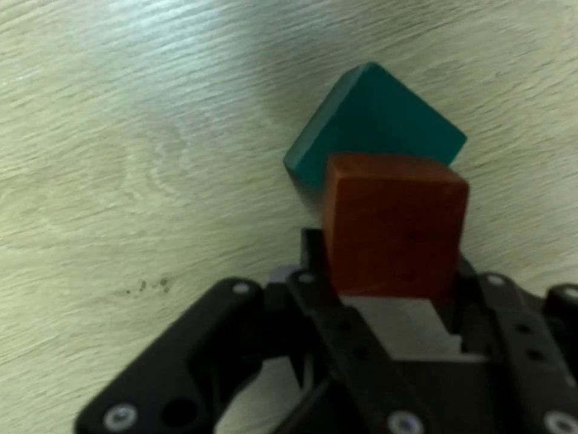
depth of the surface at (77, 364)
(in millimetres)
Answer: ~229 mm
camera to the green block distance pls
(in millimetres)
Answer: ~169 mm
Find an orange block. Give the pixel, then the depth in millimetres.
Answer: (395, 232), 137 mm
